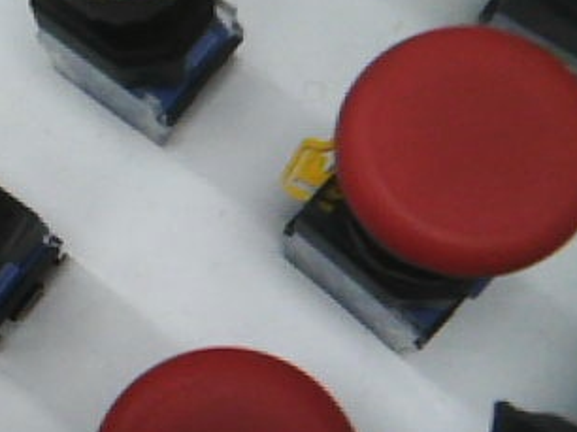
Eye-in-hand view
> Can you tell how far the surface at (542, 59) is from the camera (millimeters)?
about 144 mm
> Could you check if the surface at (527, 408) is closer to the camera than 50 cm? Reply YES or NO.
YES
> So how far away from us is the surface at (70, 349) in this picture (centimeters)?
about 20.1 cm
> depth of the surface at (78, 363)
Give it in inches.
about 7.9 in
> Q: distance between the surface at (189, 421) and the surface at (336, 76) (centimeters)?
about 11.7 cm
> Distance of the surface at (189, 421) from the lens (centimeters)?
about 12.6 cm
